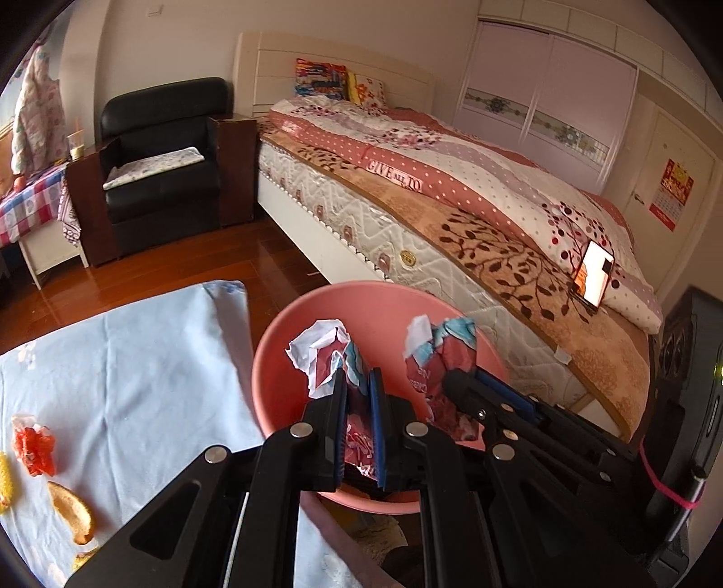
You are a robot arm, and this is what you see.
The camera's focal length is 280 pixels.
Is the point at (445, 115) nearer to the camera than the point at (517, 275), or the other way round? Answer in a sentence.
The point at (517, 275) is closer to the camera.
Work out which of the point at (565, 165) and the point at (165, 280) is closer to the camera. Tell me briefly.
the point at (165, 280)
how far away is the point at (517, 275) from the point at (530, 151)
Round it. Answer in a sentence.
The distance is about 248 centimeters.
What's the depth to the point at (530, 151)? Round it. Tell me briefly.
Maybe 197 centimeters.
How much further from the camera does the point at (324, 222) appear to be than the point at (187, 294)? Round it. Answer in a sentence.
The point at (324, 222) is farther by 60 centimeters.
